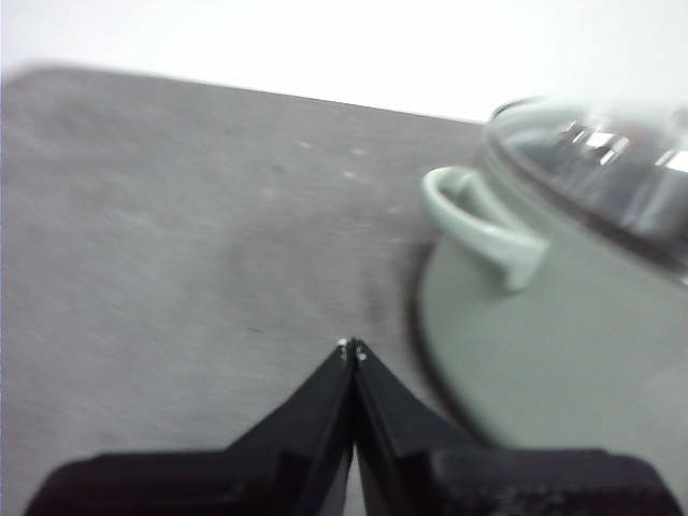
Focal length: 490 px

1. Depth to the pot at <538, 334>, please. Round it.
21 centimeters, roughly.
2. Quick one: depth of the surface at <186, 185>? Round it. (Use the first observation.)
Looks like 44 centimeters.
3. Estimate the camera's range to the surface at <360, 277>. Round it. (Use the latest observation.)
Looks like 37 centimeters.
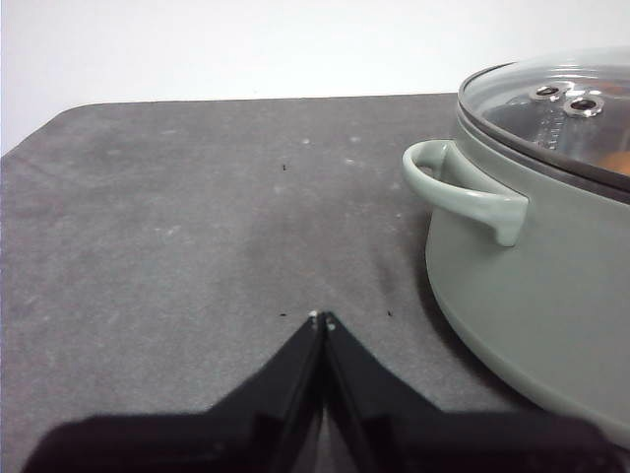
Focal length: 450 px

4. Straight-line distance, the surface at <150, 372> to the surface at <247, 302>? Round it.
approx 8 centimeters
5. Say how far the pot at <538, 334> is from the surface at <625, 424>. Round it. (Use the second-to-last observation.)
Roughly 5 centimeters.
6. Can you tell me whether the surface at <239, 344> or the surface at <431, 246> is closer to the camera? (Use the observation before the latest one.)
Looks like the surface at <239, 344>.
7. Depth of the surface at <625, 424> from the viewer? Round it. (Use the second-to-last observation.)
Roughly 20 centimeters.
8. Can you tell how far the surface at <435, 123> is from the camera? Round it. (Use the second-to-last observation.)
I'd say 71 centimeters.
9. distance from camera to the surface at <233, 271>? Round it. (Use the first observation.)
About 35 centimeters.
